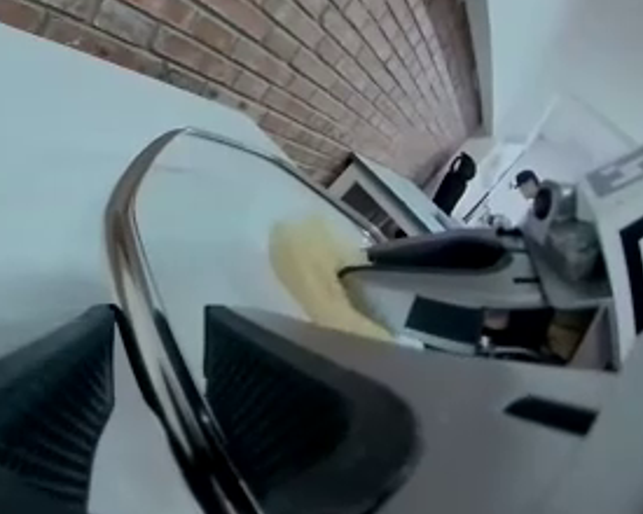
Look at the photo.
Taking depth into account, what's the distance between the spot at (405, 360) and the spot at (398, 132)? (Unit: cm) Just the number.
180.3

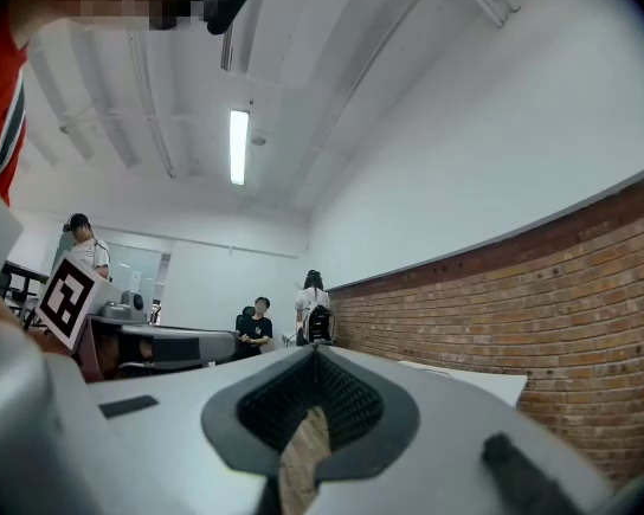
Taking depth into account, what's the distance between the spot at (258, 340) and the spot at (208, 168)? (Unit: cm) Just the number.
325.5

